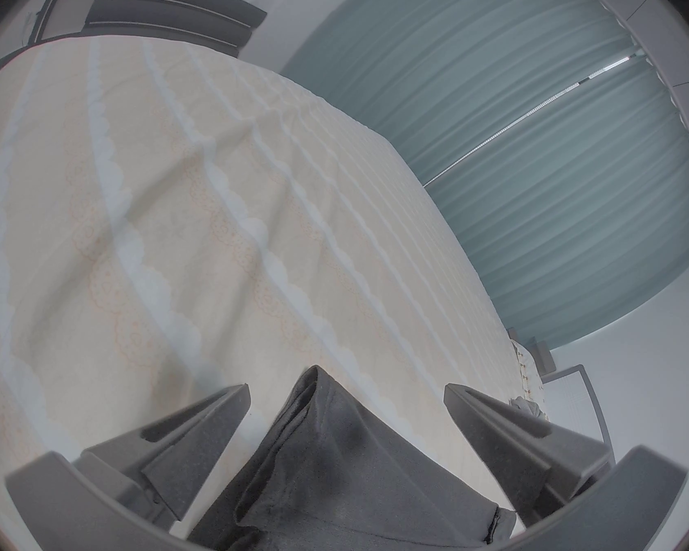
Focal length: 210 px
From where this photo was taken, how far away is pixel (440, 411)? A rough figure will do.
around 0.20 m

What's the depth of pixel (300, 183) in this frame? A rough figure will do.
around 0.21 m

Guess how far pixel (319, 189) is from the lens. A rough figure will do.
around 0.23 m

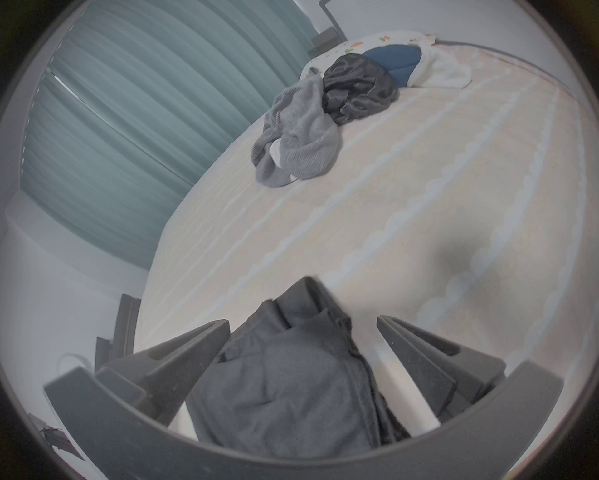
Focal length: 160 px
From where this photo was taken, how far away is pixel (429, 240)? A rough figure will do.
around 0.11 m

What's the depth of pixel (261, 106) in this frame? A rough figure will do.
around 1.05 m

Guess how far pixel (164, 250) is from the lens. A rough figure will do.
around 0.71 m

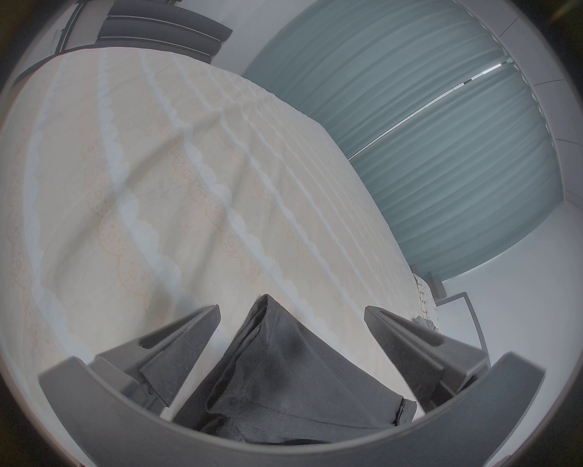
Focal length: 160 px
From where this photo was taken, how far away is pixel (192, 222)? A rough figure will do.
around 0.11 m

What's the depth of pixel (255, 252) in this frame? A rough figure will do.
around 0.14 m

Guess how far pixel (177, 301) is from the lens. A rough figure will do.
around 0.08 m

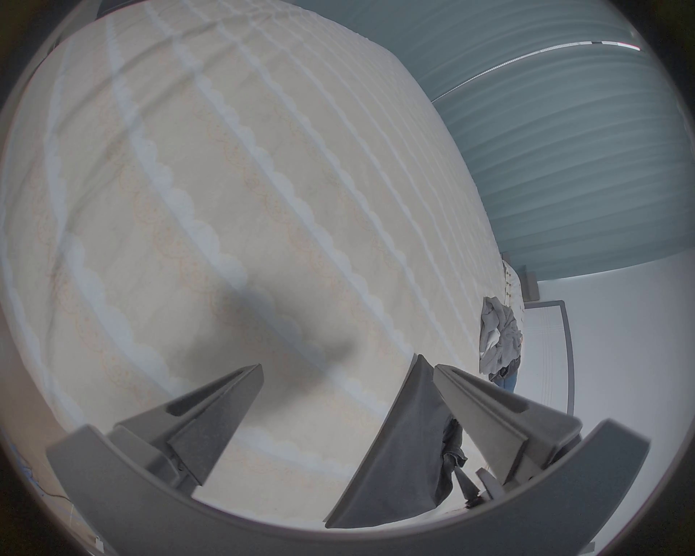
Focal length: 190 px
From where this photo was taken, how far away is pixel (233, 294)? A rough figure will do.
around 0.11 m

What's the depth of pixel (417, 415) in this frame? A rough figure will do.
around 0.20 m

Guess how far pixel (252, 150) is from the lens. A rough figure will do.
around 0.13 m

